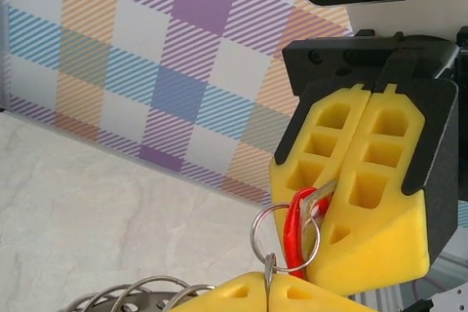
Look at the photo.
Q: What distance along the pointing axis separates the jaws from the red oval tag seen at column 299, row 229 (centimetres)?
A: 1.4 cm
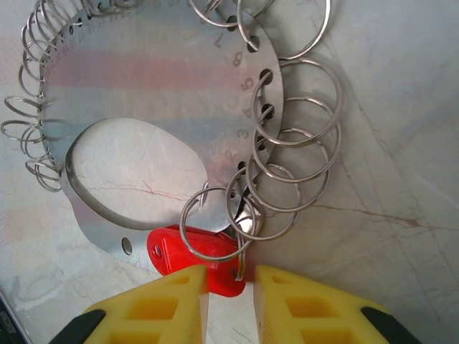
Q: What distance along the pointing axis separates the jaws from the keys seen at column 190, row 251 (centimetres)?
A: 0.9 cm
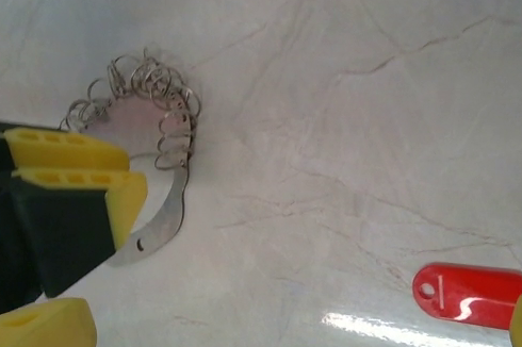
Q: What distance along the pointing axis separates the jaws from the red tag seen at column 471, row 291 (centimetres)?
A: 5.6 cm
